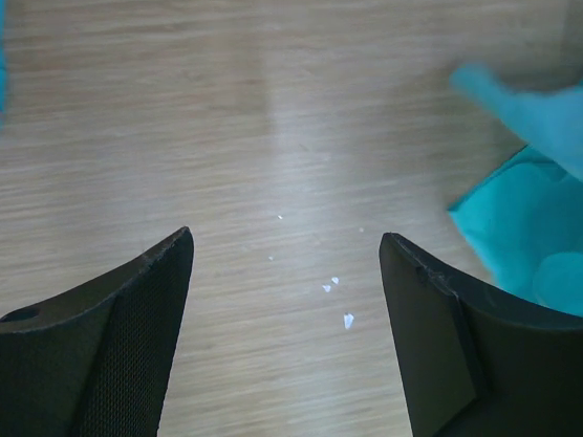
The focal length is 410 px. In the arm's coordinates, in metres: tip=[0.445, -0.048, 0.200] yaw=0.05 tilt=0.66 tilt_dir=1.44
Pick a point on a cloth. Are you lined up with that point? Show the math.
Cloth: at (547, 222)
Where the gripper would land if lowered vertically: (258, 159)
Error right in the image ≈ 0.257 m
Error up in the image ≈ -0.061 m
Image right, in the arm's axes = (cos(yaw), sin(yaw)) = (cos(0.05), sin(0.05)) = (0.999, 0.050)
Image up, in the arm's axes = (-sin(yaw), cos(yaw)) = (-0.050, 0.999)
Move = error right · image right + error up · image up = 0.257 · (0.999, 0.050) + (-0.061) · (-0.050, 0.999) = (0.260, -0.048) m
New position = tip + move = (0.445, -0.048) + (0.260, -0.048) = (0.705, -0.096) m
Distance to move = √(0.260² + (-0.048)²) = 0.264 m
Lined up (within 0.02 m)? 0.264 ≥ 0.02, so no
